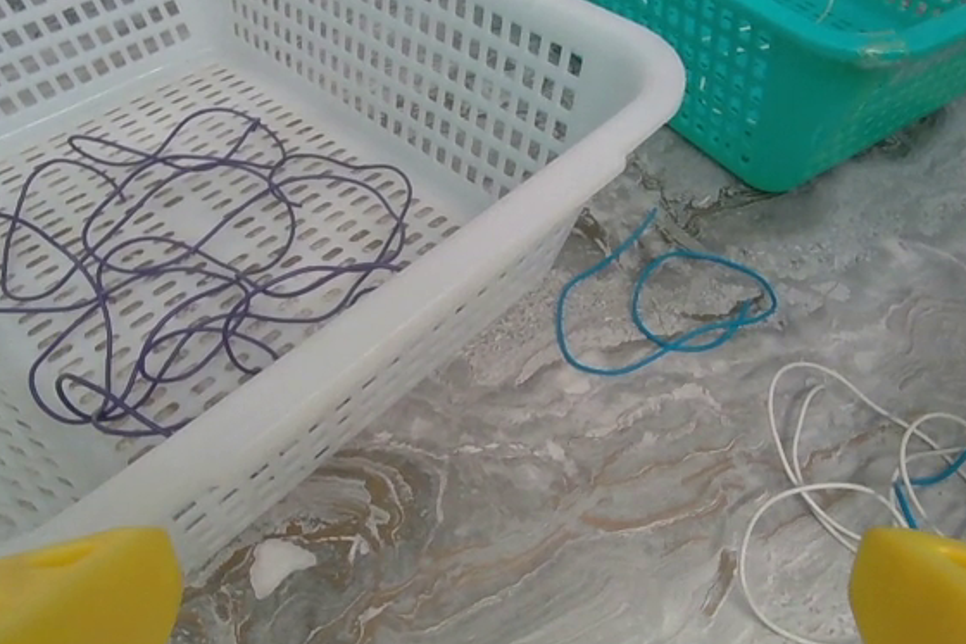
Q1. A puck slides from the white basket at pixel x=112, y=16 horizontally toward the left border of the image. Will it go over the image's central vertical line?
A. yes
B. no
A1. B

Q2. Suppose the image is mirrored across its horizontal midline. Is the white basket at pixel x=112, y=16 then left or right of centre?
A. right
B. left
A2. B

